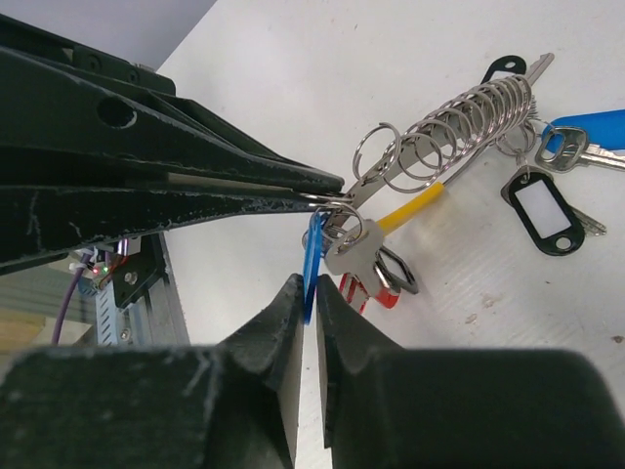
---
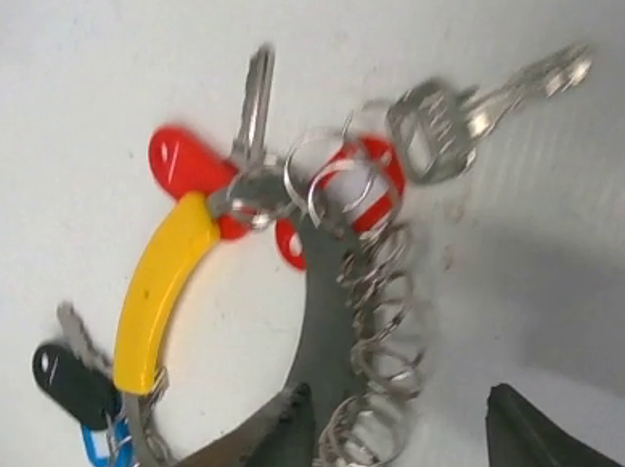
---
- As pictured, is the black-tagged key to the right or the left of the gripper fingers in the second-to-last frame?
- right
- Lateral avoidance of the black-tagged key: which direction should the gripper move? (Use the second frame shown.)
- right
